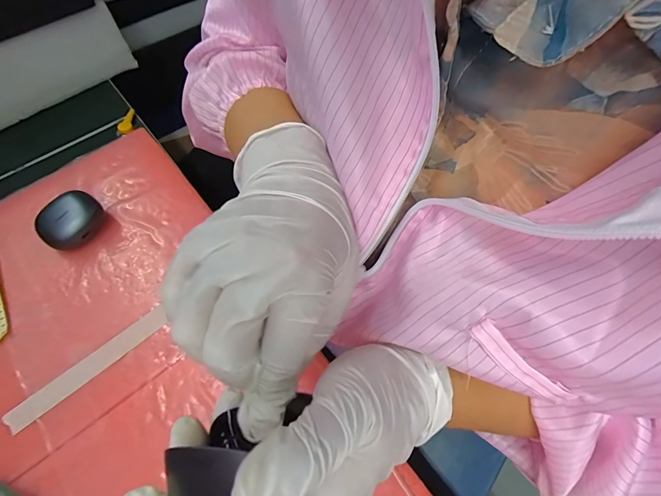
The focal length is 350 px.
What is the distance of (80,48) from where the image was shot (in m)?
0.408

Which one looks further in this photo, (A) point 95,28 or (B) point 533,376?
(A) point 95,28

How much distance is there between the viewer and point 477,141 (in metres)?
0.161

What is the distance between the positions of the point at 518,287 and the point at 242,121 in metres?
0.222

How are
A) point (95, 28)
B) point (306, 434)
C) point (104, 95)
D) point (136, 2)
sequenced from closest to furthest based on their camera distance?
point (306, 434)
point (95, 28)
point (104, 95)
point (136, 2)

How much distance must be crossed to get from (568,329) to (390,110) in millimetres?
128

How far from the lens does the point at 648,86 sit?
11.6 cm

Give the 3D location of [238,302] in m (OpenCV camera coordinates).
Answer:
(-0.036, 0.021, 0.139)

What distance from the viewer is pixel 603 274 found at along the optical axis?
134 millimetres

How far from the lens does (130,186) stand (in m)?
0.378

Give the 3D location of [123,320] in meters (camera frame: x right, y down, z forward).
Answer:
(-0.181, 0.063, 0.310)

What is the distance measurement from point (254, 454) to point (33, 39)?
48.9 cm

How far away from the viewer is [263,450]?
11.0 centimetres

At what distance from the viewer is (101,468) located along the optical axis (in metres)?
0.260

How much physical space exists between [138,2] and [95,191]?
3.167ft

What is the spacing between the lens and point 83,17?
398 mm

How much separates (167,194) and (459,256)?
31.8 cm

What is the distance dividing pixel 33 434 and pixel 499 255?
0.352 metres

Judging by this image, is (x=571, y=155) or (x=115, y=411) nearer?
(x=571, y=155)

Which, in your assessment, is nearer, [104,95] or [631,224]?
[631,224]

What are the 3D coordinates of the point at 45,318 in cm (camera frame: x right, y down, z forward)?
(-25.0, 6.2, 31.0)

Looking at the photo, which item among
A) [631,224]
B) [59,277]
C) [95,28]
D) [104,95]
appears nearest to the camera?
[631,224]

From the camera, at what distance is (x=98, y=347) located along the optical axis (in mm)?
300
